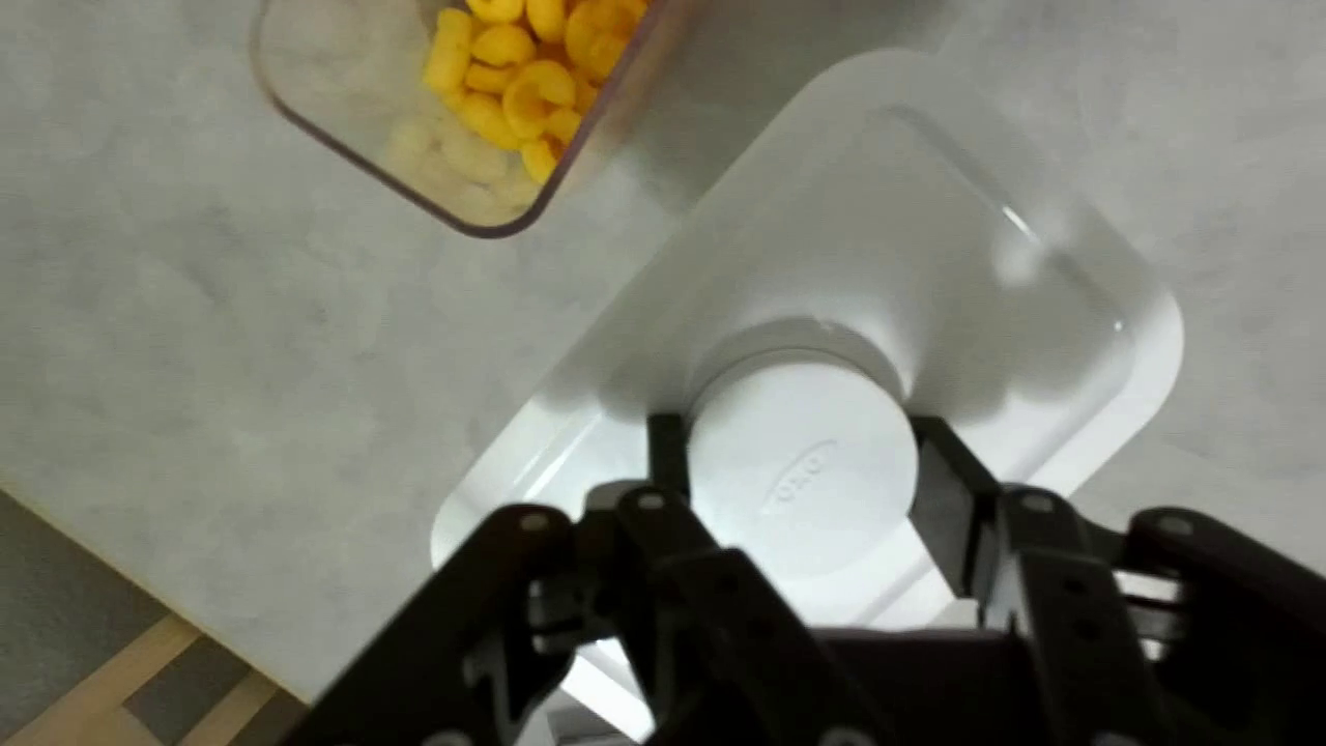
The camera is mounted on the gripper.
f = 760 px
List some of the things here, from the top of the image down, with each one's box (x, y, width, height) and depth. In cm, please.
- yellow macaroni piece: [423, 8, 49, 90], 32.5 cm
- yellow macaroni piece: [471, 24, 65, 43], 32.4 cm
- yellow macaroni piece: [585, 34, 43, 46], 31.4 cm
- yellow macaroni piece: [501, 60, 75, 80], 32.3 cm
- yellow macaroni piece: [464, 63, 53, 31], 33.2 cm
- yellow macaroni piece: [573, 68, 26, 47], 33.7 cm
- yellow macaroni piece: [459, 92, 62, 58], 33.5 cm
- yellow macaroni piece: [546, 108, 35, 38], 32.7 cm
- yellow macaroni piece: [520, 138, 40, 46], 33.1 cm

